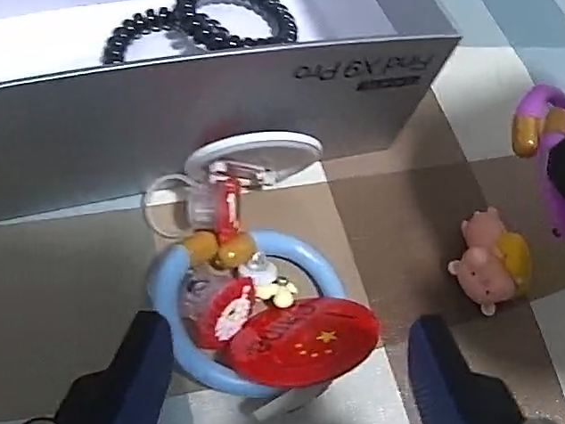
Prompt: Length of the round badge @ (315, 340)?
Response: 0.042m

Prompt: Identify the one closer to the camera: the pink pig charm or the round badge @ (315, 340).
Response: the round badge

